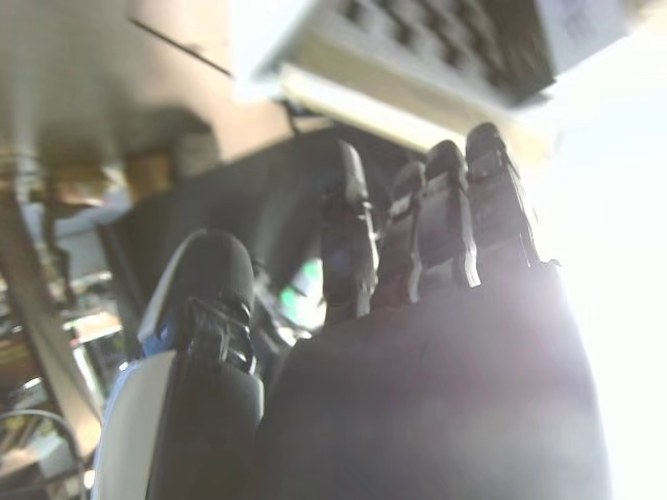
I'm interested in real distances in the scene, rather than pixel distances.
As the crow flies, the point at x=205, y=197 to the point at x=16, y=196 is 1756 mm.
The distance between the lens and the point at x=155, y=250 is 924 mm.
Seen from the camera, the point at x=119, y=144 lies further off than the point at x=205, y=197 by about 891 mm.
